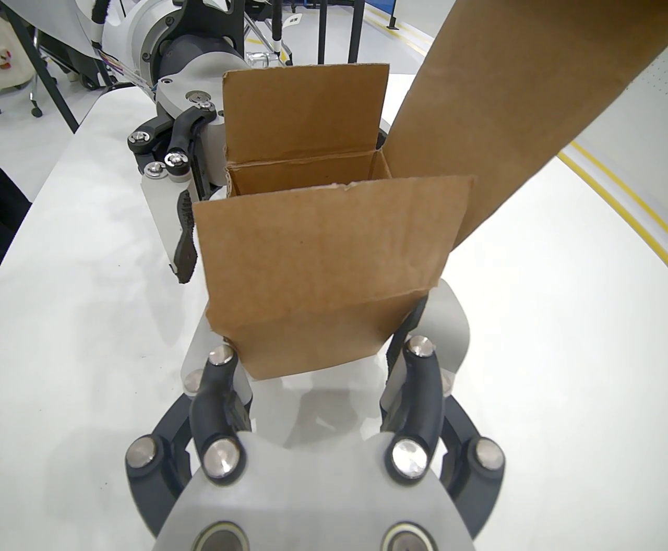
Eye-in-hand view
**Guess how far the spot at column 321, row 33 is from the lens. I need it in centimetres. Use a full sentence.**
The spot at column 321, row 33 lies at roughly 85.2 centimetres from the camera.

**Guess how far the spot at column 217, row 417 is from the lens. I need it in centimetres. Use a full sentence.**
The spot at column 217, row 417 lies at roughly 6.6 centimetres from the camera.

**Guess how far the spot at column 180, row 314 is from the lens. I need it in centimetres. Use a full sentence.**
The spot at column 180, row 314 lies at roughly 17.4 centimetres from the camera.

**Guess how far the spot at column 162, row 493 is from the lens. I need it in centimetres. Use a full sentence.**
The spot at column 162, row 493 lies at roughly 6.1 centimetres from the camera.

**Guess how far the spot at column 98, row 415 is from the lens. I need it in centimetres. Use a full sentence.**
The spot at column 98, row 415 lies at roughly 13.9 centimetres from the camera.

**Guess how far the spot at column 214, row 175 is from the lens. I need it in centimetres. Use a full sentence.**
The spot at column 214, row 175 lies at roughly 14.6 centimetres from the camera.

